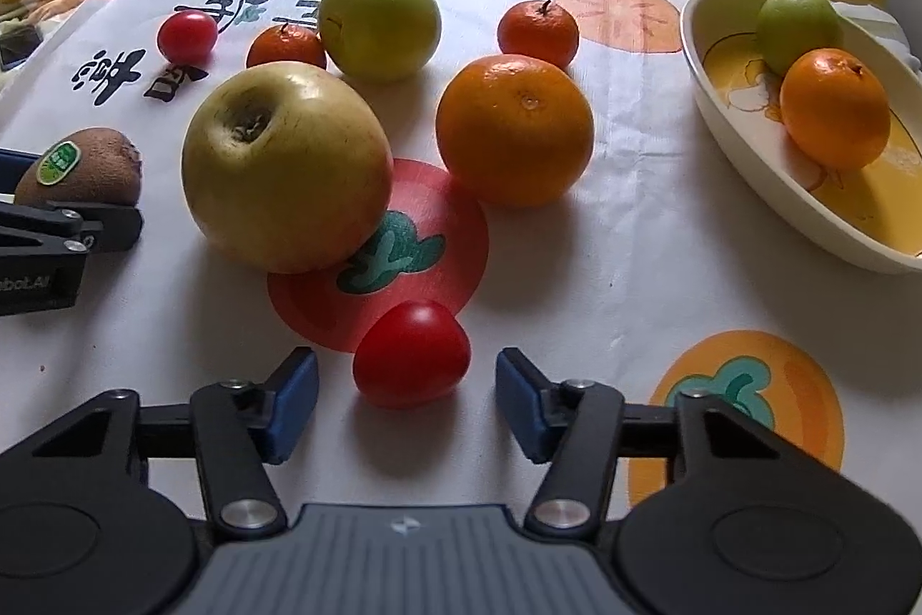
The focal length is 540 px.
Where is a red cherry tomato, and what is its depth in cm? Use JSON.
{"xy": [412, 355], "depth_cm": 14.2}
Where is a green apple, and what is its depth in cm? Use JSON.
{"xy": [380, 24], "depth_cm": 21.2}
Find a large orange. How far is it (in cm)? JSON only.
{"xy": [514, 130], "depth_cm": 17.1}
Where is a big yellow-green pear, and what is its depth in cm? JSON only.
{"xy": [286, 166], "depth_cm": 15.0}
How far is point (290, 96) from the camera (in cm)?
15.4
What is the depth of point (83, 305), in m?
0.185
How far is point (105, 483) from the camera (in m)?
0.056
